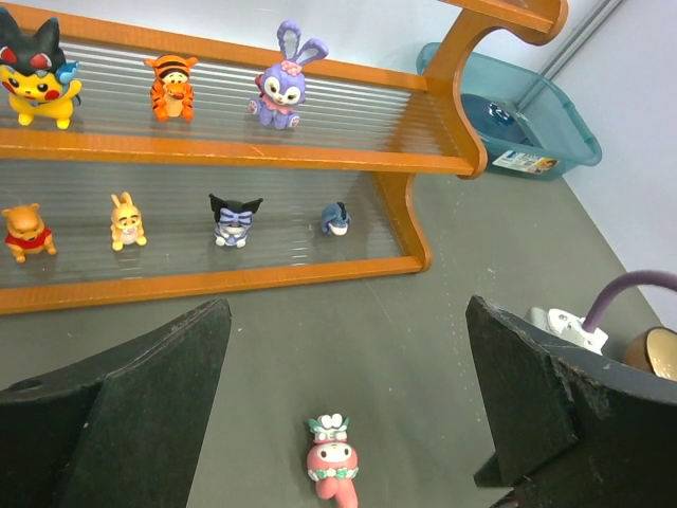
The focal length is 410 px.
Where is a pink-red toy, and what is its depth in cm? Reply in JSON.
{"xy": [332, 457], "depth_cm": 34.0}
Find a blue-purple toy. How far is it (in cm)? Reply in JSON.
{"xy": [334, 219], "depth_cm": 47.1}
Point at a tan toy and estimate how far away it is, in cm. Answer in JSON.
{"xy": [125, 217], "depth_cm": 36.2}
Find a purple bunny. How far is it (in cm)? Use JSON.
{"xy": [280, 85], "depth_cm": 31.8}
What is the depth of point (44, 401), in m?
0.060
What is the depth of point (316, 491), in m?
0.342
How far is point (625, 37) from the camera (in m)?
0.761
